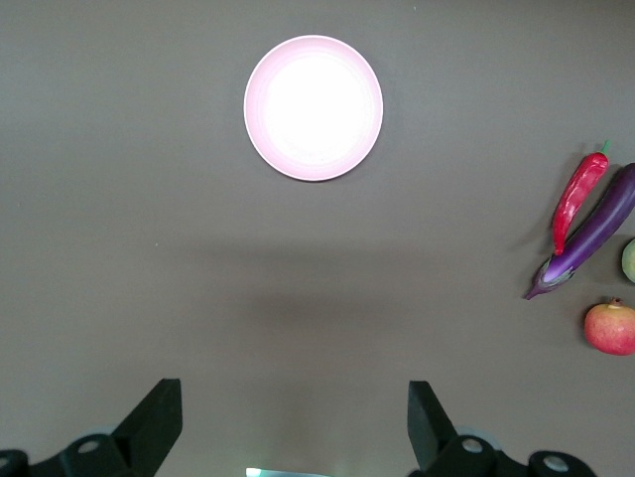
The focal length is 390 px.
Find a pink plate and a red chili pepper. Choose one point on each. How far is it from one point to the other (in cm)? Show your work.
Pink plate: at (314, 106), depth ≈ 55.4 cm
Red chili pepper: at (593, 166), depth ≈ 55.5 cm
Gap in the image plane ≈ 41.6 cm
Depth gap = 55.5 − 55.4 = 0.1 cm
Distance = √(gap in the image plane² + depth gap²) = √(41.6² + 0.1²) = 41.6 cm
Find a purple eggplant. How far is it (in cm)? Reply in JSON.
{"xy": [609, 214], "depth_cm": 56.0}
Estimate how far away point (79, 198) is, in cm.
59.6
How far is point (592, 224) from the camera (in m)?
0.571
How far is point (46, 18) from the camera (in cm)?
54.5
